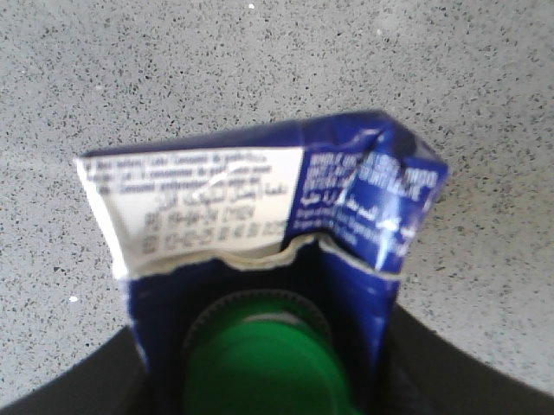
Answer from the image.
Could you estimate how far the surface at (419, 233) is from the camera?
Roughly 276 millimeters.
Looking at this photo, what's the depth of the surface at (148, 345)?
Roughly 77 millimeters.
So how far away from us is the surface at (330, 343) in this picture?
Roughly 88 millimeters.
